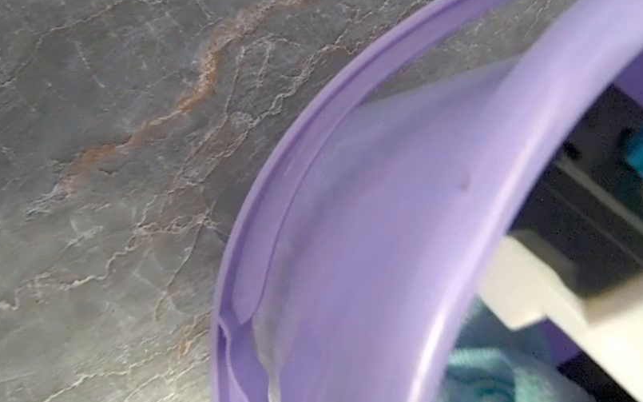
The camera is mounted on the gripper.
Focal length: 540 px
### How far does the surface at [252, 49] lie from the point of view of this shot?
Roughly 10.3 inches from the viewpoint.

### What's the camera's distance to the surface at [244, 44]?
It's 10.3 inches away.

### Could you check which is nearer to the camera, the surface at [47, 326] or the surface at [573, 37]?
The surface at [573, 37] is nearer the lens.

